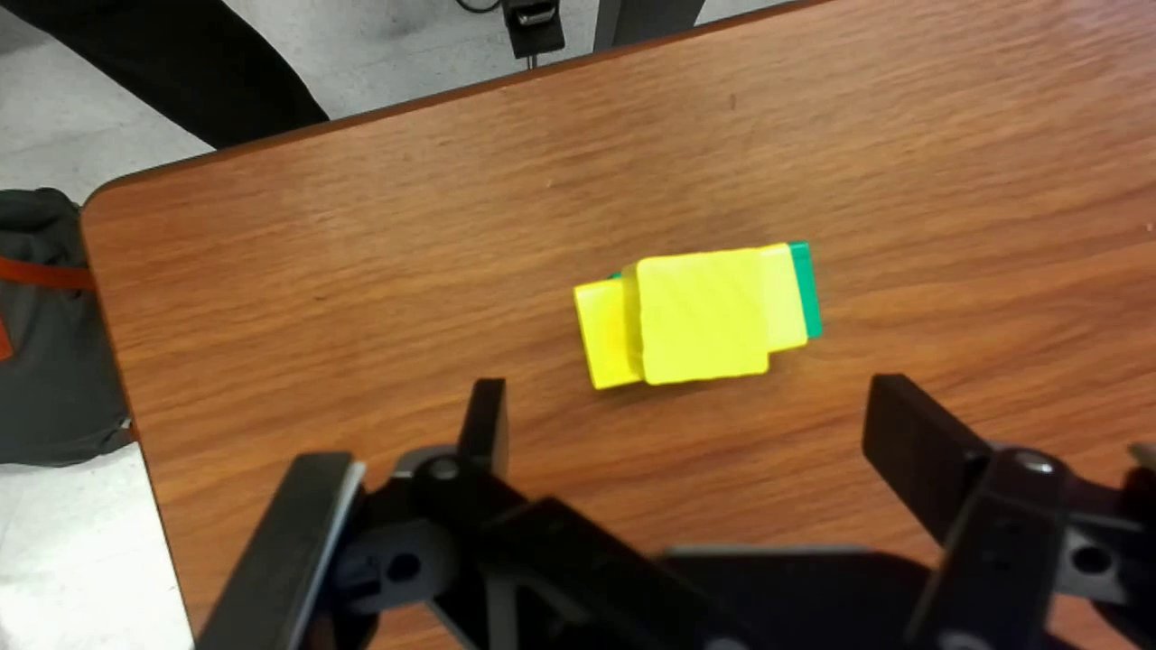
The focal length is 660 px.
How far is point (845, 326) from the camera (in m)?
0.238
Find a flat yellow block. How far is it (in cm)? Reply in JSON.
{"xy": [608, 333], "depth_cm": 20.7}
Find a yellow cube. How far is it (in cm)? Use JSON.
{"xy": [703, 316], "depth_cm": 18.3}
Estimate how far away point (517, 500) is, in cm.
10.0
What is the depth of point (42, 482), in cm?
99.3
